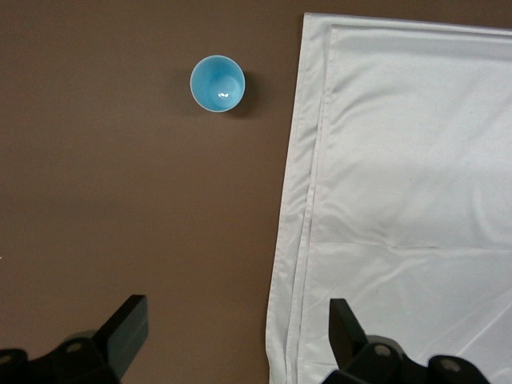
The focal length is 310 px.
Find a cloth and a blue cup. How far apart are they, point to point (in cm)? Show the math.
Cloth: pixel (395, 219), depth ≈ 54.2 cm
Blue cup: pixel (218, 80), depth ≈ 50.6 cm
Gap across the image ≈ 38.4 cm
Depth gap = 54.2 − 50.6 = 3.6 cm
Distance = √(gap across the image² + depth gap²) = √(38.4² + 3.6²) = 38.6 cm
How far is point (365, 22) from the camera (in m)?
0.484
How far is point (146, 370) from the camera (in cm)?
61.7
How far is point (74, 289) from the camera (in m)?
0.587
